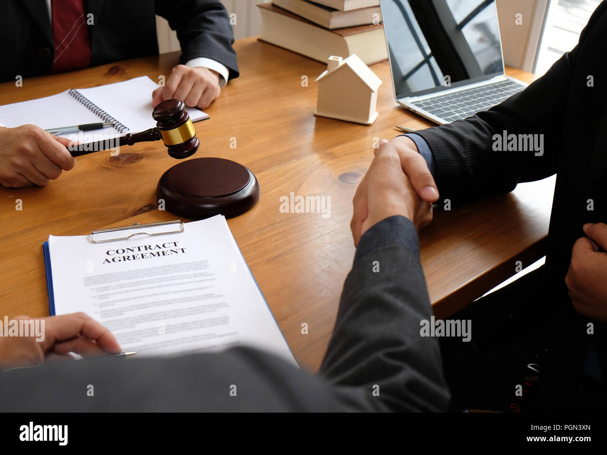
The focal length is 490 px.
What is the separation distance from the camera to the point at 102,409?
294 millimetres

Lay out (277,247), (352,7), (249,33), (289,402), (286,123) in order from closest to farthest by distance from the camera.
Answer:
(289,402) → (277,247) → (286,123) → (352,7) → (249,33)

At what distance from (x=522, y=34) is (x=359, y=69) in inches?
31.8

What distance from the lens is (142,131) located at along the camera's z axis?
1.10 metres

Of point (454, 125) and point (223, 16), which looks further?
point (223, 16)

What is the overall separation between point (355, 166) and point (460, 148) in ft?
0.74

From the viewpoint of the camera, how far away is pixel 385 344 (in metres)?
0.49

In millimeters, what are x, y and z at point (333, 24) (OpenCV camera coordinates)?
(92, -630, 1525)

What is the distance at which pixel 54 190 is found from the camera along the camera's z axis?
96cm

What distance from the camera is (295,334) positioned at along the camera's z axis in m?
0.66

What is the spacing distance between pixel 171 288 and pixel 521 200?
72 cm

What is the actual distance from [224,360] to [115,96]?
1158mm

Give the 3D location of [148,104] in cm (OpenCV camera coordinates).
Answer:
(-40, -31, 126)

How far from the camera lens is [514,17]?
5.65 feet

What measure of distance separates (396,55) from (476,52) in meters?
0.31

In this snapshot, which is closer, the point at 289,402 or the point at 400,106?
the point at 289,402

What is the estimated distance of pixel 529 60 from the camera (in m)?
1.69

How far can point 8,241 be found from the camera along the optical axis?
0.82m

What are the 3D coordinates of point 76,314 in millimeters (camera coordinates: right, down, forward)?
(-277, 107, 601)

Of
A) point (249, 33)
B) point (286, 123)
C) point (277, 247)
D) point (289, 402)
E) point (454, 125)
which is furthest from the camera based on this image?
point (249, 33)

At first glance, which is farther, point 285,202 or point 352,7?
point 352,7

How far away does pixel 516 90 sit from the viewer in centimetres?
146

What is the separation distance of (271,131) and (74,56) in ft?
2.35
